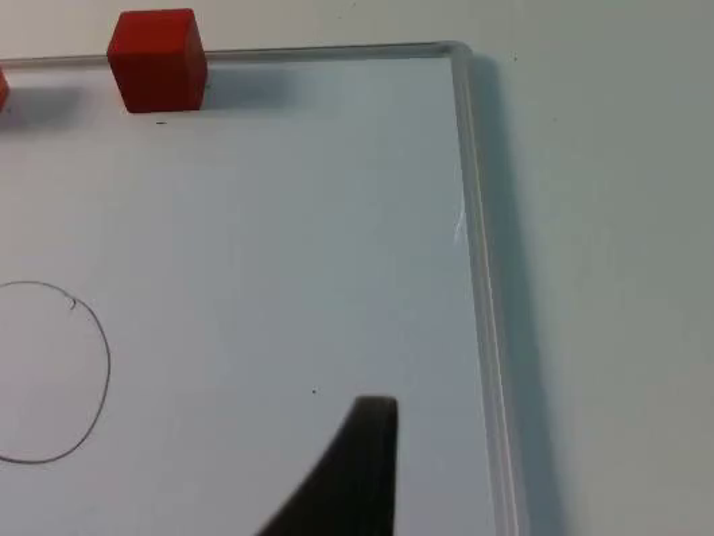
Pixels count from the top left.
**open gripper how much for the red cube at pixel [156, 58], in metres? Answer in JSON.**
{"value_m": 0.065}

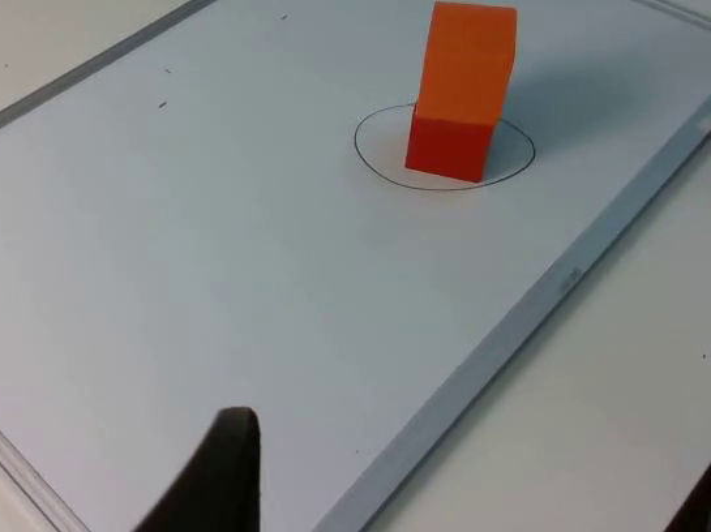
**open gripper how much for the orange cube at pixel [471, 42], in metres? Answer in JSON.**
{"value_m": 0.050}

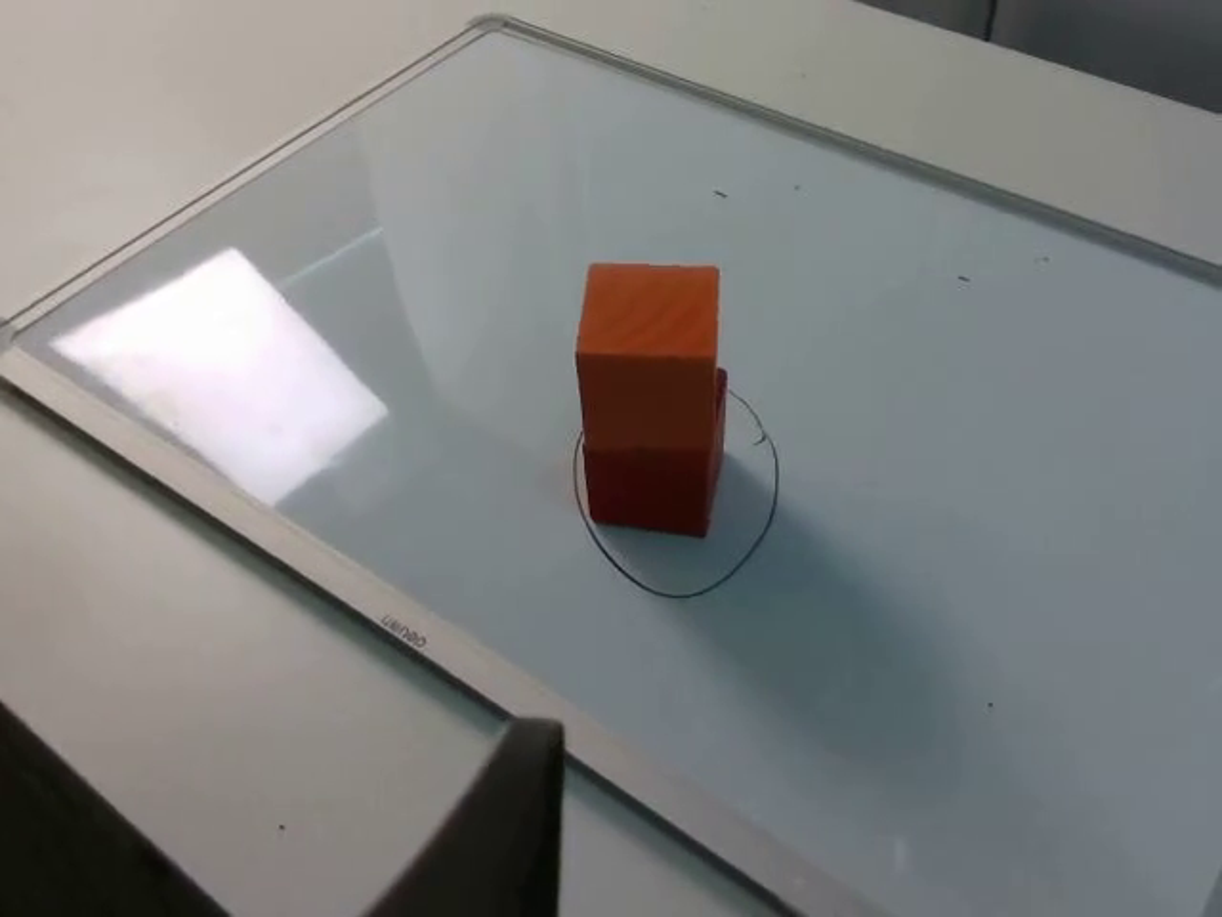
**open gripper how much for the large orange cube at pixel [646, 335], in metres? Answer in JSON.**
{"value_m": 0.049}

